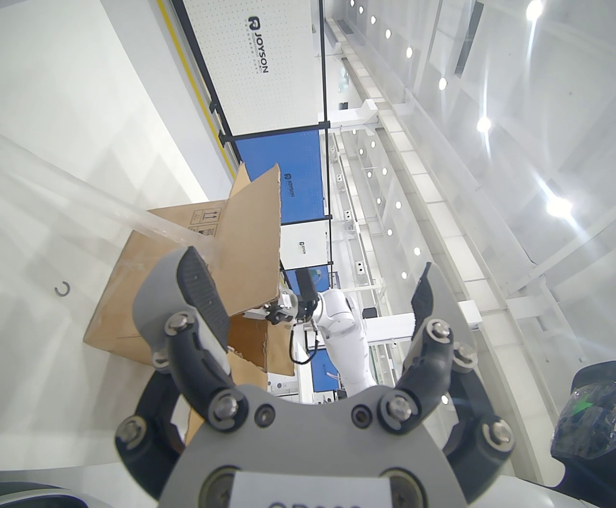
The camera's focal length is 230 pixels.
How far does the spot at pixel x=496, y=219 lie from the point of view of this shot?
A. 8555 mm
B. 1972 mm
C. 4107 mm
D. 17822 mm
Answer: C. 4107 mm
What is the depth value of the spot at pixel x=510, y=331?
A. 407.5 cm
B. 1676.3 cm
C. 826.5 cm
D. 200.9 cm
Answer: A. 407.5 cm
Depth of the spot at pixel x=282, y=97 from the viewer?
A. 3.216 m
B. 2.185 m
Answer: B. 2.185 m
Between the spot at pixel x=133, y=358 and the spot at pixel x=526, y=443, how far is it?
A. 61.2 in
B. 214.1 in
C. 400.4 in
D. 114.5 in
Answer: B. 214.1 in
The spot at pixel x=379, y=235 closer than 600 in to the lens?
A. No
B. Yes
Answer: B. Yes
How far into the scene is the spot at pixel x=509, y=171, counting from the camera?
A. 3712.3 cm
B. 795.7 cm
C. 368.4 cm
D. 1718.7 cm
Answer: C. 368.4 cm
